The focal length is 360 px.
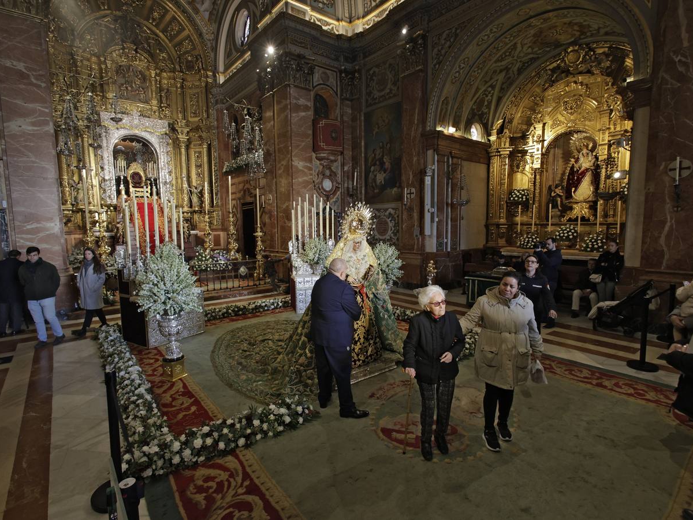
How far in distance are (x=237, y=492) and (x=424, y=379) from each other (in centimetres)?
180

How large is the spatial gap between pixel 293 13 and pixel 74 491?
1375 cm

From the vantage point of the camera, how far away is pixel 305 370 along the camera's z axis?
4835mm

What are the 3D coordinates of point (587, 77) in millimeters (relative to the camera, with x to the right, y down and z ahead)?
(7422, -5629, 11231)

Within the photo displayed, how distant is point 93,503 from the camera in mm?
2756

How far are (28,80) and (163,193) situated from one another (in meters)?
8.70

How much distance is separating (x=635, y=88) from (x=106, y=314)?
12.8m

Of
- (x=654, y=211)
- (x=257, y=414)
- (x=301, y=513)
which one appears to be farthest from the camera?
(x=654, y=211)

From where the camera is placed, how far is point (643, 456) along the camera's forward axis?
338 cm

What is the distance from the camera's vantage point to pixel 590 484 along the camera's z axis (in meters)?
3.02

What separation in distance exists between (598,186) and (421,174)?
5.42 metres

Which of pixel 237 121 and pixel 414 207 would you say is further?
pixel 237 121

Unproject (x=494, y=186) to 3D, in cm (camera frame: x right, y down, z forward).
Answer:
(545, -271, 1341)

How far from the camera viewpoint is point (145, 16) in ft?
53.7

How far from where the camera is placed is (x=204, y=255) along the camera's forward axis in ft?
41.5

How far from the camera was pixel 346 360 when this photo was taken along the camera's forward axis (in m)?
3.98

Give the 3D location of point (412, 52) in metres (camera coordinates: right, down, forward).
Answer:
(2.04, -6.43, 11.21)

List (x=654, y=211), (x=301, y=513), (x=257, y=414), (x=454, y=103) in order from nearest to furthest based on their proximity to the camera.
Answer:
(x=301, y=513) → (x=257, y=414) → (x=654, y=211) → (x=454, y=103)

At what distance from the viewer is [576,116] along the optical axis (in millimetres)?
11573

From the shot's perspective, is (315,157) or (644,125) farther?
(315,157)

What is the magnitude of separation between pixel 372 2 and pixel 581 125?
8.17 meters

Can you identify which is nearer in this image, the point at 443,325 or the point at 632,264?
the point at 443,325

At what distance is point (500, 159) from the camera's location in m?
13.2
